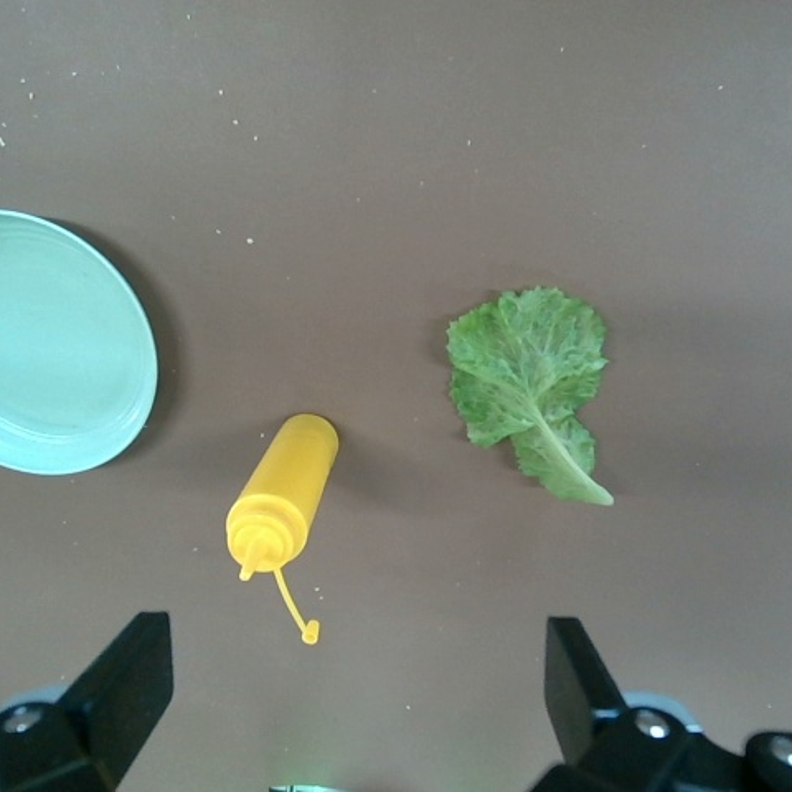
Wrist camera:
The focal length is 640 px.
Prompt: A person faces the camera. To push the yellow squeeze bottle @ (273, 515) toward the lettuce leaf, which way should they slide it, their left or right?
Response: left

Prompt: If only the left half of the picture were blacked out, would the yellow squeeze bottle @ (273, 515) be mostly blacked out too?
Response: yes

Prompt: Suppose a haze effect is added that grows stronger toward the top of the picture; which of the lettuce leaf or the yellow squeeze bottle @ (273, 515) looks hazier?
Response: the lettuce leaf

Prompt: After mirroring the image left-to-right, is the lettuce leaf on the right or left side?
Response: left

Prompt: If this photo were printed and then turned round through a full circle, which side would the mint-green plate @ (23, 347) be on, right or left?
Response: left

